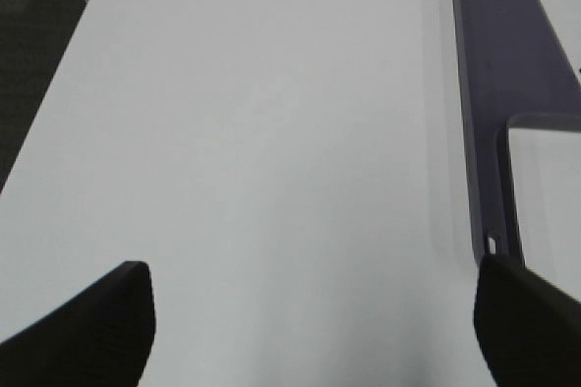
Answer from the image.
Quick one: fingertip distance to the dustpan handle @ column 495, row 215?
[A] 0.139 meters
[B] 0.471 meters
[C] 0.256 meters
C
